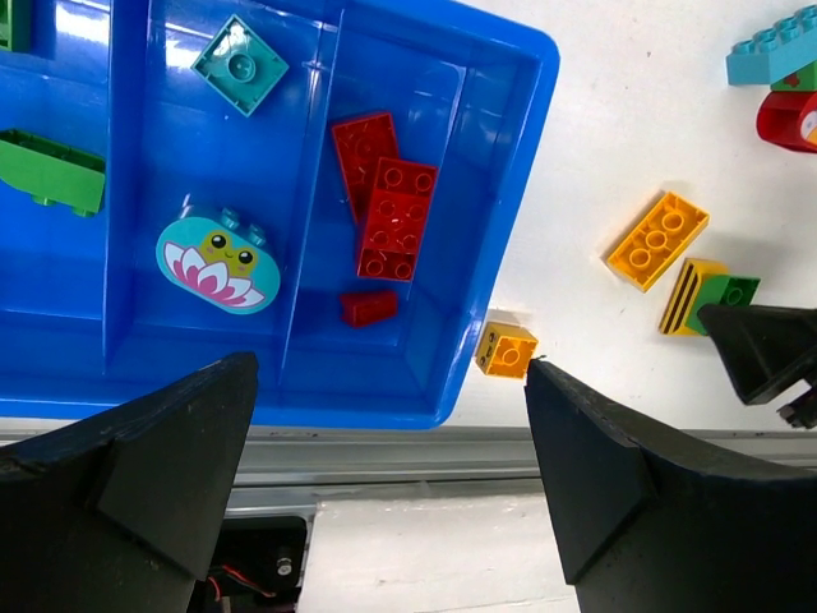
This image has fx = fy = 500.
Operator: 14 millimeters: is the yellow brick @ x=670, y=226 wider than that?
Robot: Yes
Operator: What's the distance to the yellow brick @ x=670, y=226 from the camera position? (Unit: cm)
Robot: 34.2
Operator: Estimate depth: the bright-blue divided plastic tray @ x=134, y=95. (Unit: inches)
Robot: 8.9
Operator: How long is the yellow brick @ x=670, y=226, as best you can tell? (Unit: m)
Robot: 0.064
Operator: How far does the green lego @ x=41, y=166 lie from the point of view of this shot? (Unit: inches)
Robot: 8.5
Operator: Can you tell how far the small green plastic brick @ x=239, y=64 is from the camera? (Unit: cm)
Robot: 23.1
